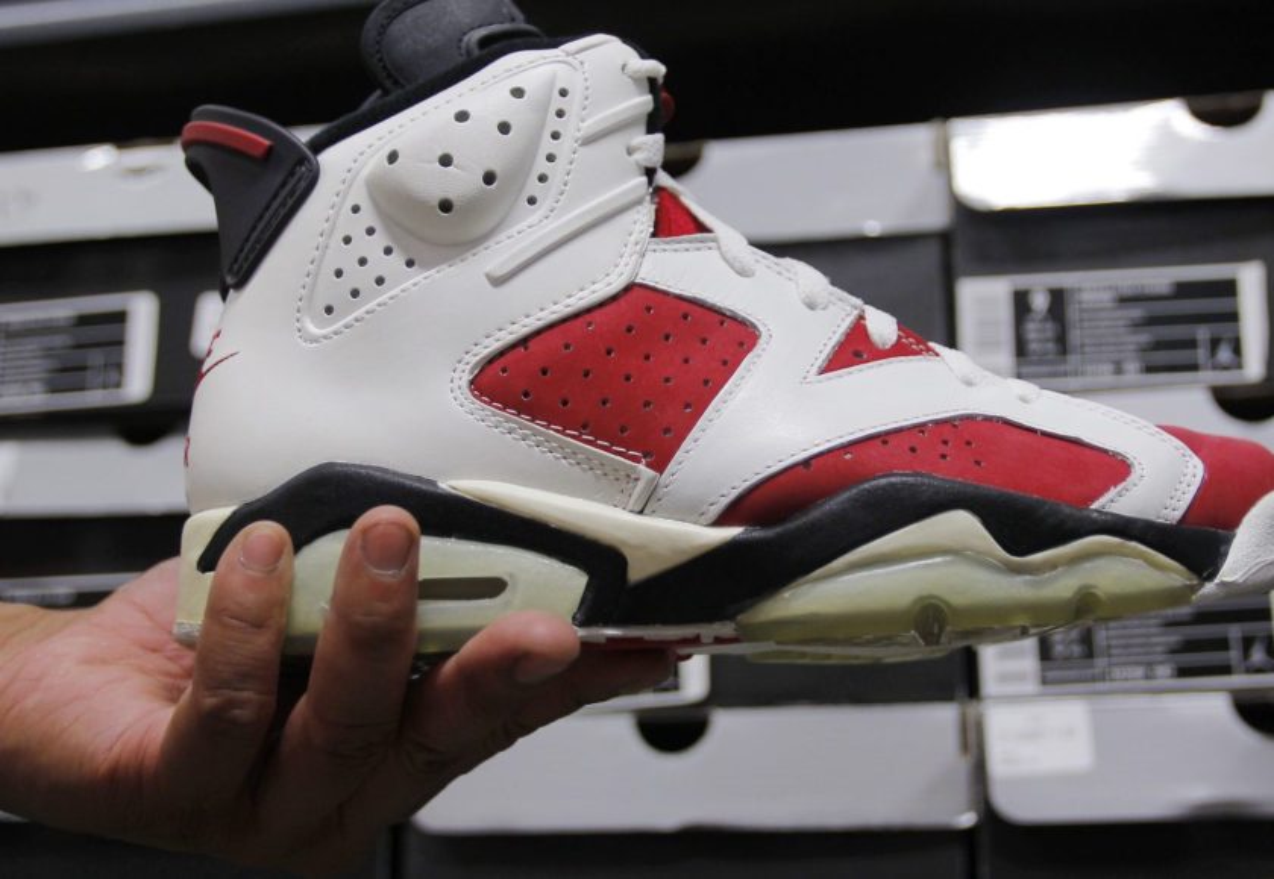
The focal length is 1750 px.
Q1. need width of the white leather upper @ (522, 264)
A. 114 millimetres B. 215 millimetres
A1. A. 114 millimetres

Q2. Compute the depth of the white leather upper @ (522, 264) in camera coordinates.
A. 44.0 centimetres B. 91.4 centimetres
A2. A. 44.0 centimetres

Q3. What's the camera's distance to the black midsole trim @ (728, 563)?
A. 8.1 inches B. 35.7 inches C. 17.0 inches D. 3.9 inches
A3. C. 17.0 inches

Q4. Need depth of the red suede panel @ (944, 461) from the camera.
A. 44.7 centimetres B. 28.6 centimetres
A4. A. 44.7 centimetres

